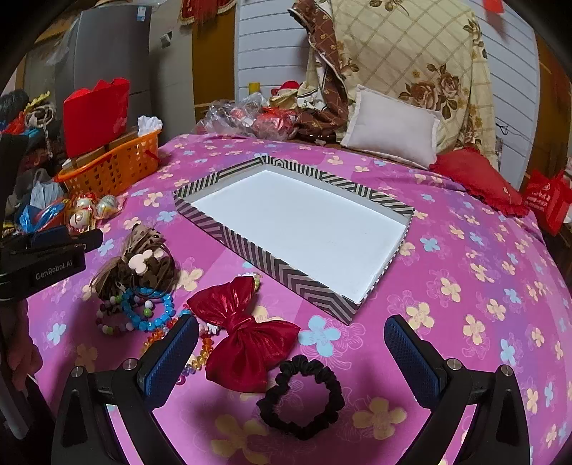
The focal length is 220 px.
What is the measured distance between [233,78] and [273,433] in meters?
1.47

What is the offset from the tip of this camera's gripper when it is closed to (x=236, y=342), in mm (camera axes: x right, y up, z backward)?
(-43, -34, -35)

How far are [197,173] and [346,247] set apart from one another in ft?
1.32

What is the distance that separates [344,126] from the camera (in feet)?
2.64

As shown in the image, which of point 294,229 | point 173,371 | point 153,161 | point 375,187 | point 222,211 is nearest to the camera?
point 173,371

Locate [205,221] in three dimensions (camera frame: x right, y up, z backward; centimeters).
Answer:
(-11.1, 4.5, -28.0)

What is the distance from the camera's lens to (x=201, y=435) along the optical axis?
11.8 cm

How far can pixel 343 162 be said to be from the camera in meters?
0.54

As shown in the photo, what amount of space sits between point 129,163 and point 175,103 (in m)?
1.22

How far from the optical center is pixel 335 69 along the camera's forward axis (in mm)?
662

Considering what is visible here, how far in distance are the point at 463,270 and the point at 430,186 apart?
32.4cm

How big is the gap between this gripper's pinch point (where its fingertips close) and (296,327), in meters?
0.05

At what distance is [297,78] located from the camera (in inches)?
34.62

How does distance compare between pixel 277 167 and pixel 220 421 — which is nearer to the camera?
pixel 220 421

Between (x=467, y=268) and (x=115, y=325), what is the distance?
1.573 feet

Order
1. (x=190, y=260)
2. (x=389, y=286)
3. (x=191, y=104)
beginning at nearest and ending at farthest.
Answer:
(x=389, y=286) < (x=190, y=260) < (x=191, y=104)

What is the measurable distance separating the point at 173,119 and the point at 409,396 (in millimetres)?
1874

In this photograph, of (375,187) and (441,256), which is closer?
(441,256)

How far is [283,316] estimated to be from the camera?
20.7 cm

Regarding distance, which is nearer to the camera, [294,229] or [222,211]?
[294,229]

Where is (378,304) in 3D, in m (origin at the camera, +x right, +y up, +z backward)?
(0.096, -0.053, -0.217)

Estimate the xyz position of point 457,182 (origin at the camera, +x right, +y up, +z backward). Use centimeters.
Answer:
(54.7, 23.4, -53.0)

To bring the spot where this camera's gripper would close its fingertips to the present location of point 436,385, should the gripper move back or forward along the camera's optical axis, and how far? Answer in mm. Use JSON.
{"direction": "back", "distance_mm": 75}

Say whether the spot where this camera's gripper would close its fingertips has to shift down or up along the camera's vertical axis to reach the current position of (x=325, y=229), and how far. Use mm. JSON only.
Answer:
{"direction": "up", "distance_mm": 72}

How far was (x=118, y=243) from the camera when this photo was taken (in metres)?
0.28

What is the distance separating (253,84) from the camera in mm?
934

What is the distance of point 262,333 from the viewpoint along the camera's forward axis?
17.4 cm
